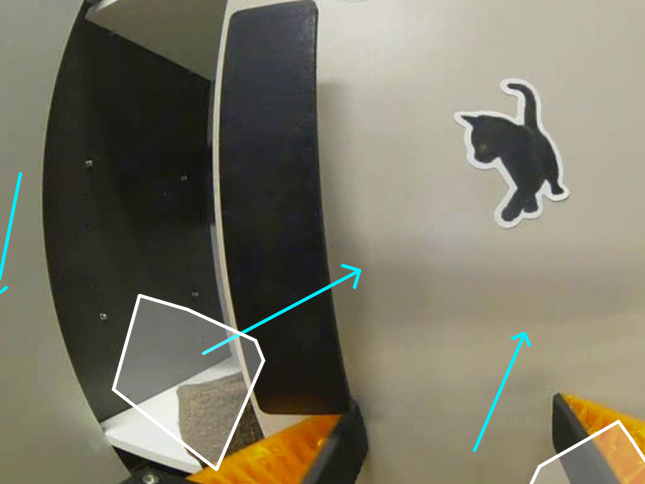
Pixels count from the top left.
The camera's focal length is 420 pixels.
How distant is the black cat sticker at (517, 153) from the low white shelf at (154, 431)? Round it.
roughly 16 inches

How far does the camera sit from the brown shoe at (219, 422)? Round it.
roughly 10 inches

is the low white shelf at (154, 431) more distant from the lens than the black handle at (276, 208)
yes

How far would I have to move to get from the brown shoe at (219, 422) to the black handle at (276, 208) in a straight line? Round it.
roughly 8 inches

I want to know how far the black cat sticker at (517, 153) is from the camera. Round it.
roughly 5 inches

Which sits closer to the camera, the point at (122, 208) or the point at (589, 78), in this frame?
the point at (589, 78)

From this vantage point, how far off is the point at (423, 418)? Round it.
roughly 6 inches

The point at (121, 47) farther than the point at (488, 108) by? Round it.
roughly 10 inches

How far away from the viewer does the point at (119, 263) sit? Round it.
roughly 16 inches

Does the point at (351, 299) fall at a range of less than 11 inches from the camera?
yes

